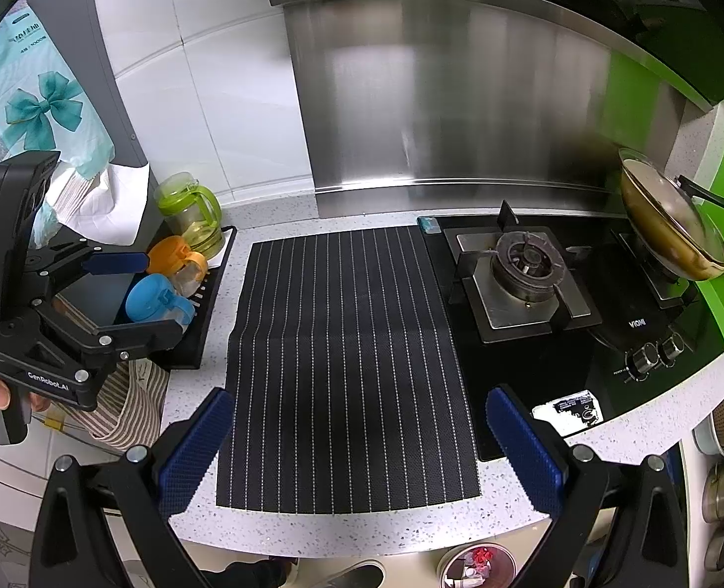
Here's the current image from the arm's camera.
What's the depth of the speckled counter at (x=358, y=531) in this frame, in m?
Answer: Estimated at 0.25 m.
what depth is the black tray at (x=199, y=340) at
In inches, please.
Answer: 16 in.
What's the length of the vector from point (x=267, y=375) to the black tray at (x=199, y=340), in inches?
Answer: It's about 5 in.
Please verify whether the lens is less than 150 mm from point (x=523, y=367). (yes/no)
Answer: no
